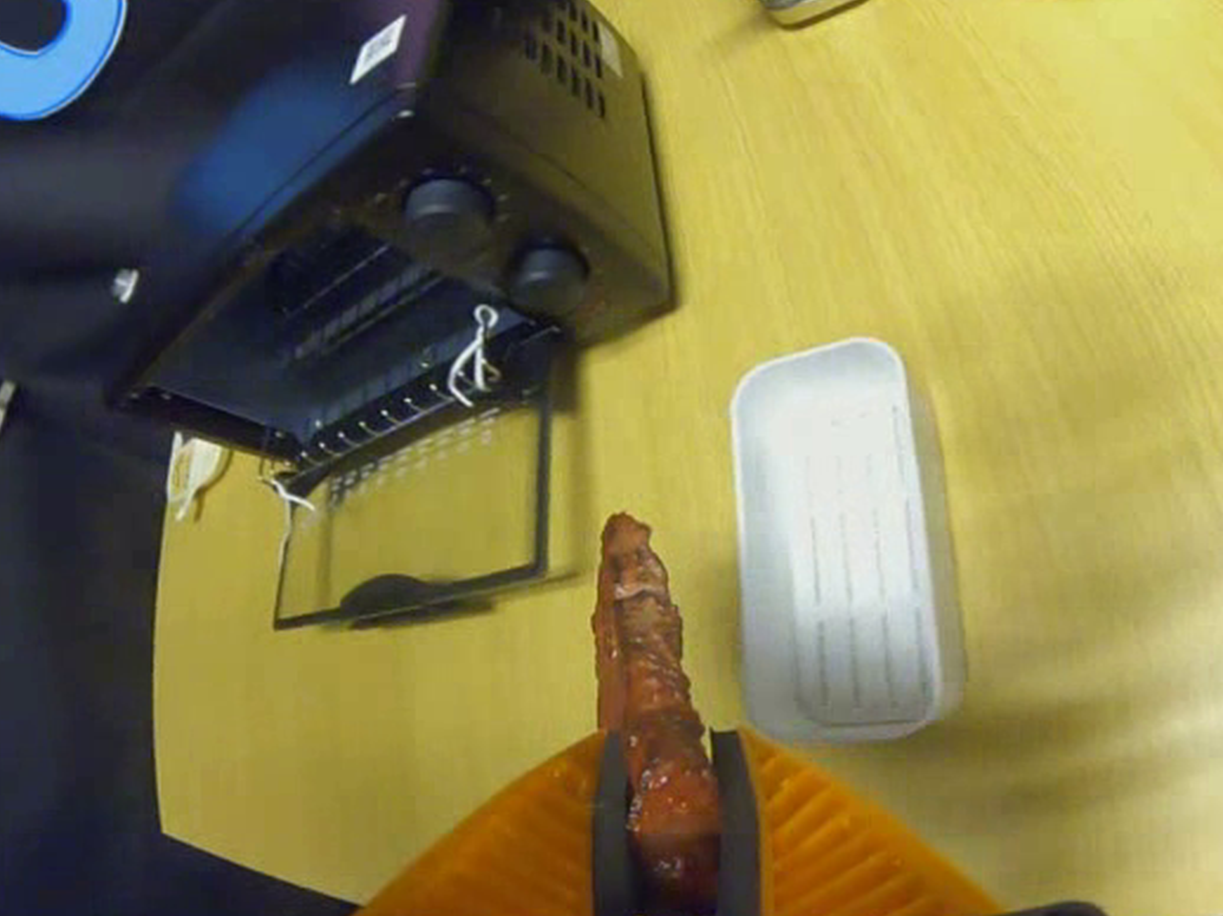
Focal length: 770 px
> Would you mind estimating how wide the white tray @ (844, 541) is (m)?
approx. 0.079 m
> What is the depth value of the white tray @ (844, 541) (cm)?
approx. 28.6 cm
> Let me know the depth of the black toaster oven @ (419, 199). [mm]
approx. 285 mm
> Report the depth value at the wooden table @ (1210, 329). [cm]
approx. 25.2 cm
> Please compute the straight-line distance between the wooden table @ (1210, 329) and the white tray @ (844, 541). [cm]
approx. 18.1 cm
